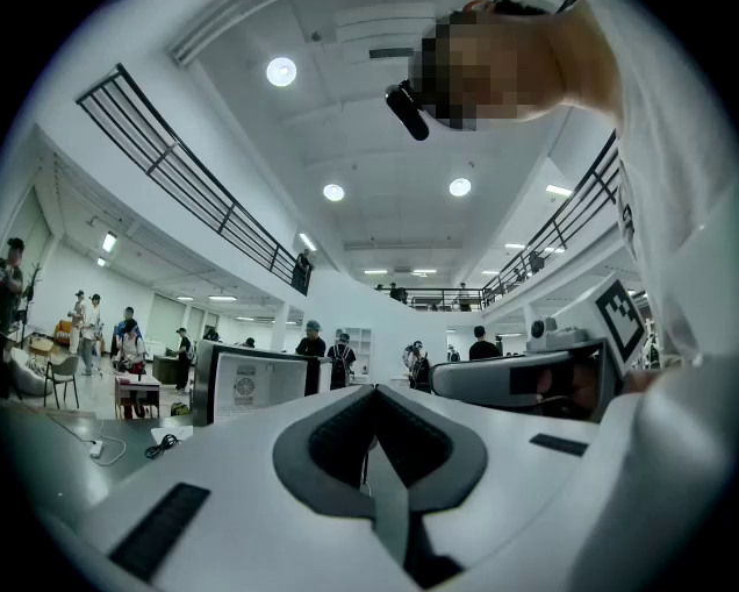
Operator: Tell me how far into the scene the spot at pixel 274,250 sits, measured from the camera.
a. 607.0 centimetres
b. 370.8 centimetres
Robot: b
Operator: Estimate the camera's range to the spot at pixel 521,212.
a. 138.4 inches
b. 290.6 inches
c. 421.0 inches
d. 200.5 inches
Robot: a
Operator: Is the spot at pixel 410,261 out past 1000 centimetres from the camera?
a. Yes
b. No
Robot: b
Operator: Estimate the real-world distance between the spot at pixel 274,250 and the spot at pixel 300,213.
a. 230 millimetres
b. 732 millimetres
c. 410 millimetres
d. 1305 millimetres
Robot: d
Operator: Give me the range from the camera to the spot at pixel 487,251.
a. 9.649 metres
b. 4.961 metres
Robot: b
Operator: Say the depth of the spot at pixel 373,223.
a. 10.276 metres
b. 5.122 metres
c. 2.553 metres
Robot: b
